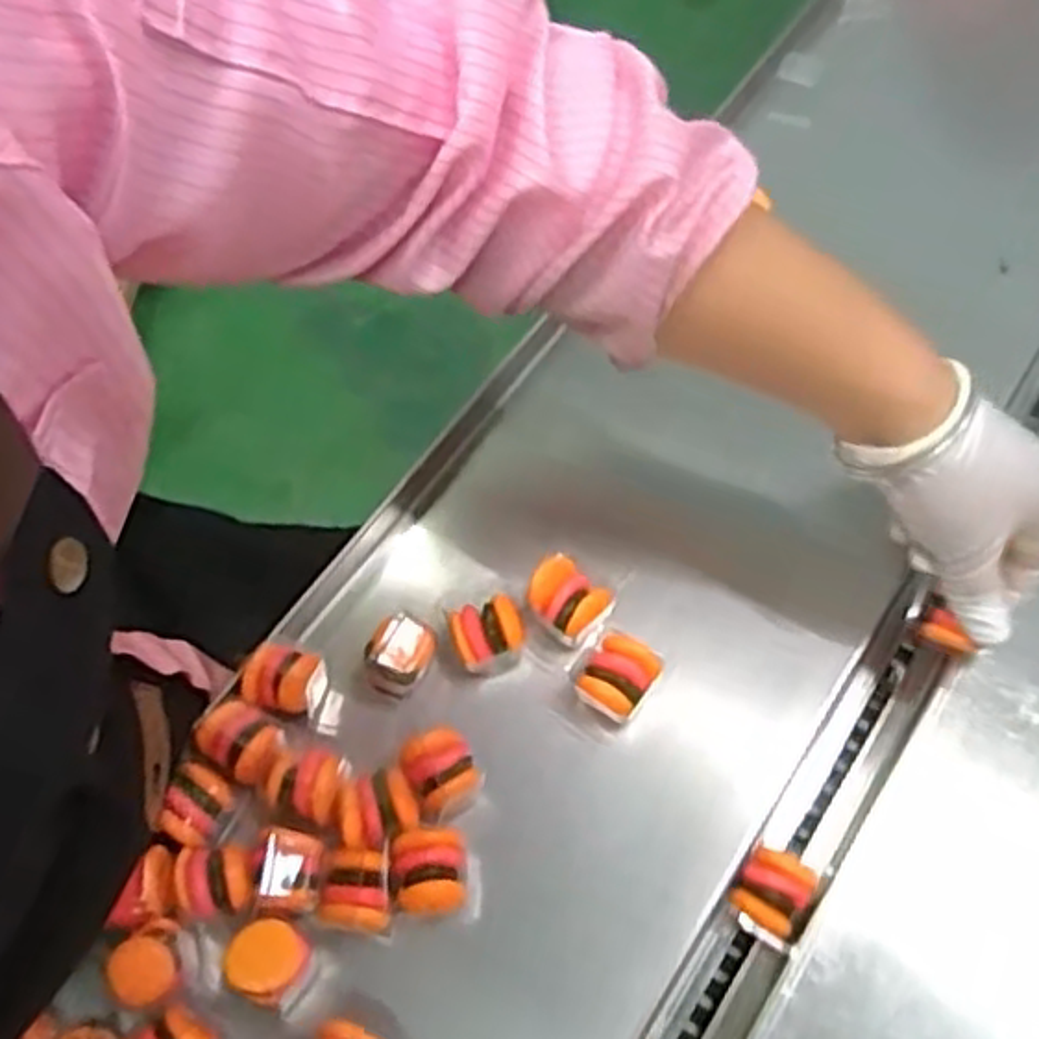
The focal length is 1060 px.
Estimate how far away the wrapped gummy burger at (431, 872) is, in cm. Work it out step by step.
Edge pixels: (431, 826), (431, 917)
Physical span: about 3.9 cm
Apparent span = 917 - 826 = 91 px
Depth = focal length * physical span / apparent span = 1060 * 3.9 / 91 = 45.4 cm
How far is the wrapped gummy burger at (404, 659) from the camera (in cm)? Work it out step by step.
Edge pixels: (418, 620), (377, 689)
Physical span: about 3.8 cm
Apparent span = sqrt((418 - 377)^2 + (689 - 620)^2) = 80 px
Depth = focal length * physical span / apparent span = 1060 * 3.8 / 80 = 50.4 cm
